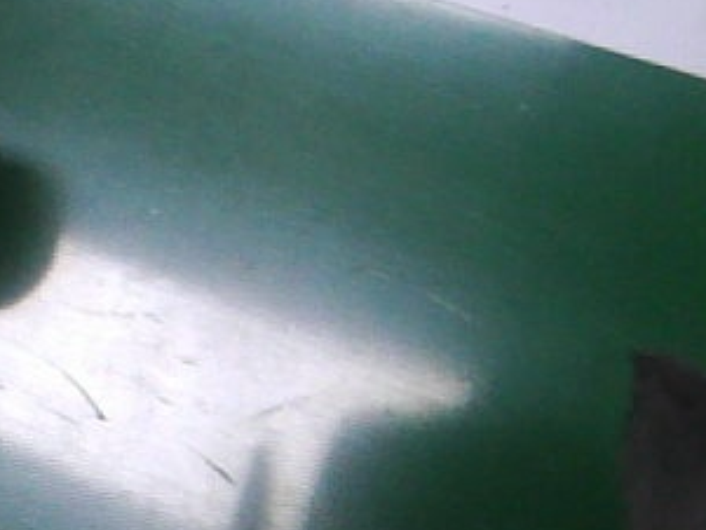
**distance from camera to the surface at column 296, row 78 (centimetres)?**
26.7 centimetres

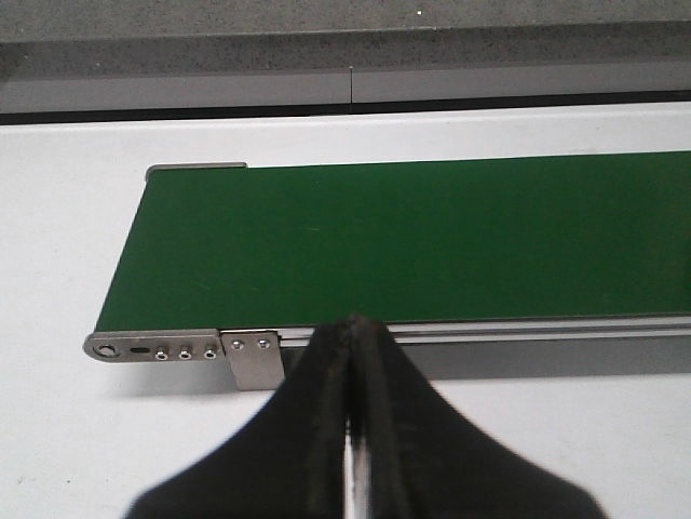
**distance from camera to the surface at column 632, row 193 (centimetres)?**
38.4 centimetres

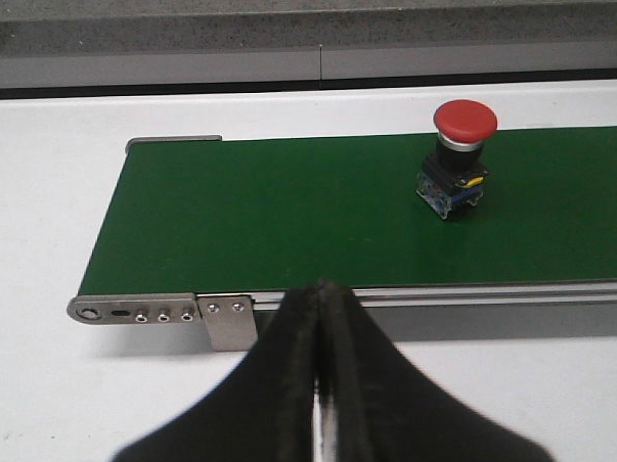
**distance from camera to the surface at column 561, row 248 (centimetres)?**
32.5 centimetres

